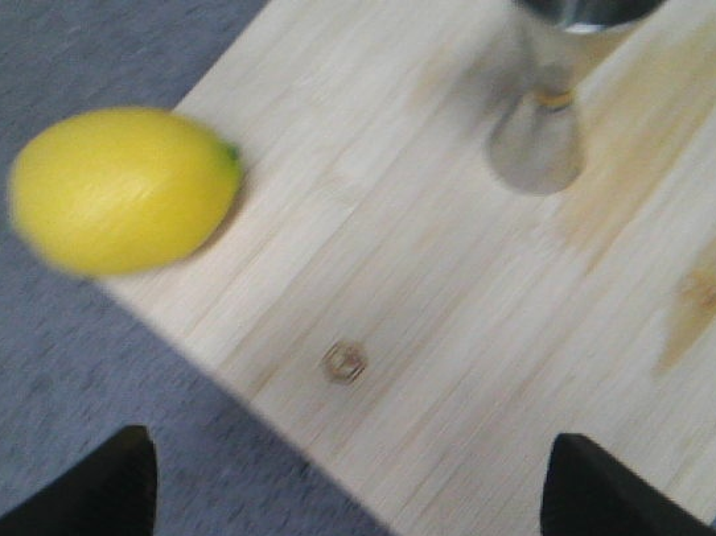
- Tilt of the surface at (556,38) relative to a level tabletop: 78°
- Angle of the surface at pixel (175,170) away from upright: 50°
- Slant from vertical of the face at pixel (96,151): 83°
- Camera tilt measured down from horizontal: 73°
